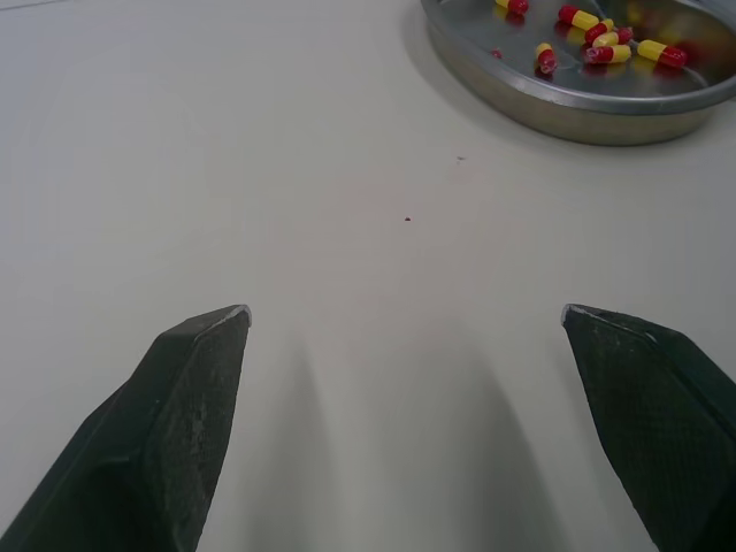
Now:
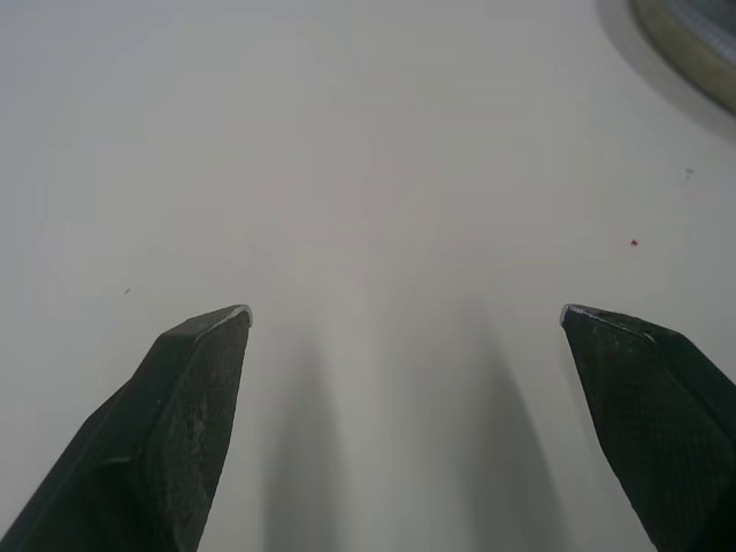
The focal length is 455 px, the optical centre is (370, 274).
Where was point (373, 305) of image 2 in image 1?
[158, 266]
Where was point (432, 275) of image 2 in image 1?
[217, 236]
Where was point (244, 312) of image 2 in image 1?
on the gripper
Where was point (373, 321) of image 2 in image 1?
[156, 280]
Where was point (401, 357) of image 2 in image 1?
[179, 307]
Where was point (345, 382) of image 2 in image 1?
[122, 334]
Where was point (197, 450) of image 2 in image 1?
on the gripper
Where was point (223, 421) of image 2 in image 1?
on the gripper
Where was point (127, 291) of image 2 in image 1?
out of view
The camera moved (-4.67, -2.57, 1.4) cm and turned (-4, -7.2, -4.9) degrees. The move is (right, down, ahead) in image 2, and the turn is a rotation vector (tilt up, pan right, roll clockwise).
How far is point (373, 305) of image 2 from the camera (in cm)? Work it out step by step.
In image 1: (158, 266)
Lens distortion: small
Without the rotation = (158, 266) rotated by (4, 7.2, 4.9) degrees = (226, 220)
Parallax in x = 226 - 373 = -147 px
Pixels from centre = 226 - 370 = -144 px
Depth = (focal length * move right - pixels from centre * move ahead) / parallax = (455 * (-4.67) - (-144) * 1.4) / (-147) = (-2124.85 - (-201.6)) / (-147) = -1923.25 / (-147) = 13.1 cm
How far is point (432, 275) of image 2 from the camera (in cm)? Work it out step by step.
In image 1: (217, 236)
Lens distortion: small
Without the rotation = (217, 236) rotated by (4, 7.2, 4.9) degrees = (282, 195)
Parallax in x = 282 - 432 = -150 px
Pixels from centre = 282 - 370 = -88 px
Depth = (focal length * move right - pixels from centre * move ahead) / parallax = (455 * (-4.67) - (-88) * 1.4) / (-150) = (-2124.85 - (-123.2)) / (-150) = -2001.65 / (-150) = 13.3 cm
